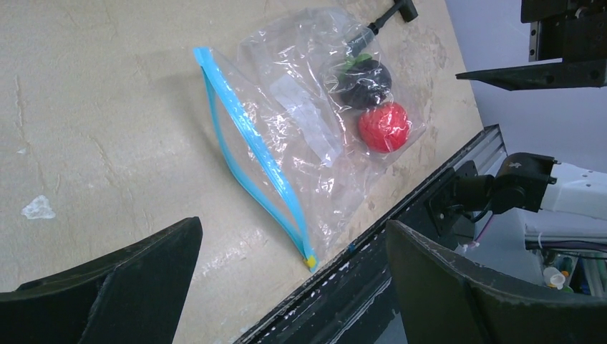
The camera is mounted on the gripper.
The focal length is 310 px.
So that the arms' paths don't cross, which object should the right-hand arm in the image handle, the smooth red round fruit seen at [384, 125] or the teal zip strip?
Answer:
the smooth red round fruit
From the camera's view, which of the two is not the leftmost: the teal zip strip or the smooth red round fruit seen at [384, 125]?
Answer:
the smooth red round fruit
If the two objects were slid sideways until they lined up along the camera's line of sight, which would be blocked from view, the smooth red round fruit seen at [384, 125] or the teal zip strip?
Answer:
the smooth red round fruit
